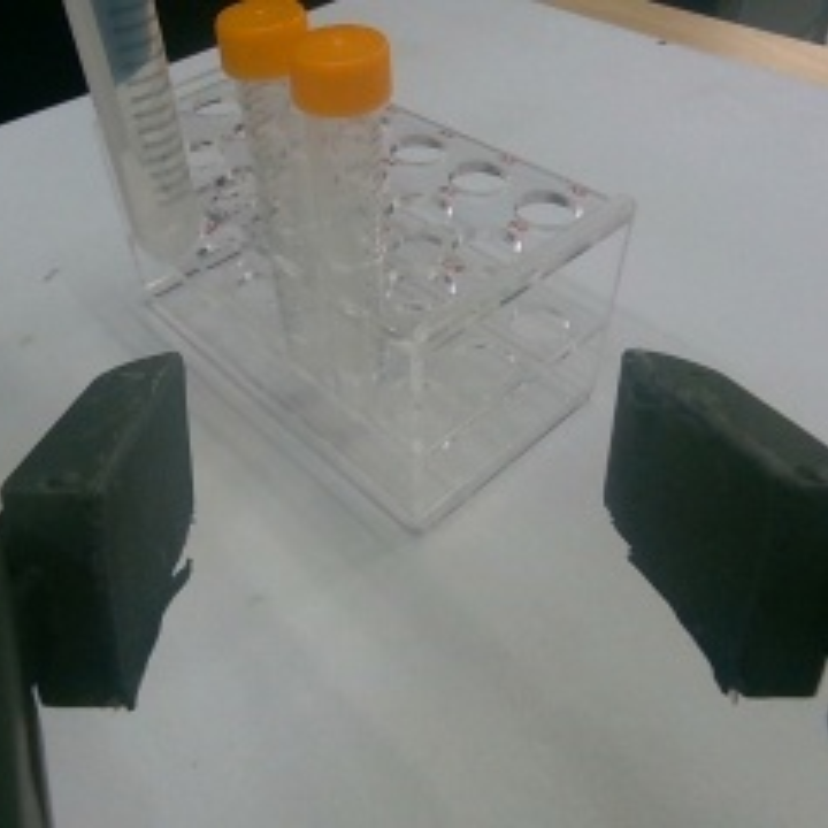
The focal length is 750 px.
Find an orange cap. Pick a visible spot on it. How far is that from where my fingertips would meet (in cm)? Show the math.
Where the fingertips would meet: at (406, 457), depth: about 11.2 cm
Orange cap: at (339, 56), depth: about 14.8 cm
Ahead = object depth - fingertip depth = 14.8 - 11.2 = 3.6 cm
Right of the fingertips: about -1.0 cm
Down from the fingertips: about -7.7 cm
Distance = sqrt(ahead^2 + right^2 + down^2) = sqrt(3.6^2 + (-1.0)^2 + (-7.7)^2) = 8.6 cm
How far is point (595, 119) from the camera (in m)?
0.374
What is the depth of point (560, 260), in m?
0.183
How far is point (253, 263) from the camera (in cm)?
22.3
